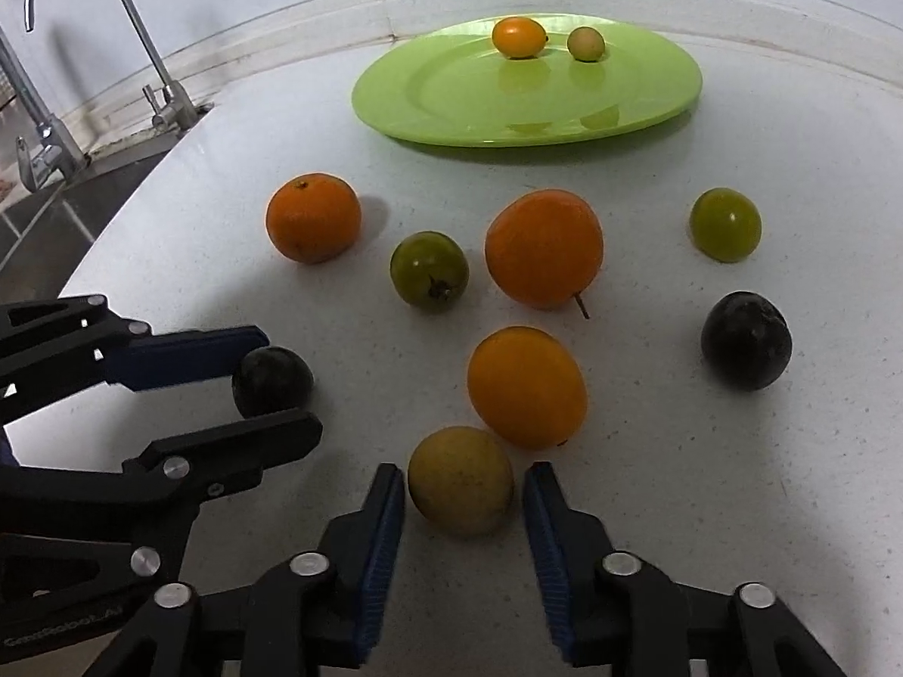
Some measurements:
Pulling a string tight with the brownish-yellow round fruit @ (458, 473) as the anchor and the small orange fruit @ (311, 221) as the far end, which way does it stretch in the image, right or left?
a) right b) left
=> b
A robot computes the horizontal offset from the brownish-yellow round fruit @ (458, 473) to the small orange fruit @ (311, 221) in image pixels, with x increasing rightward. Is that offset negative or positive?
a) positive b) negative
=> b
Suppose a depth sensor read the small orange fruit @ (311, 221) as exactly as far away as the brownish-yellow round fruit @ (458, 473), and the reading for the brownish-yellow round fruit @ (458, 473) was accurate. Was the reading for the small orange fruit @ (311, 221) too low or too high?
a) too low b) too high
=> a
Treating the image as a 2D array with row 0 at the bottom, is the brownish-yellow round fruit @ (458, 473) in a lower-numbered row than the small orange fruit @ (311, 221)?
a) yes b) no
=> a
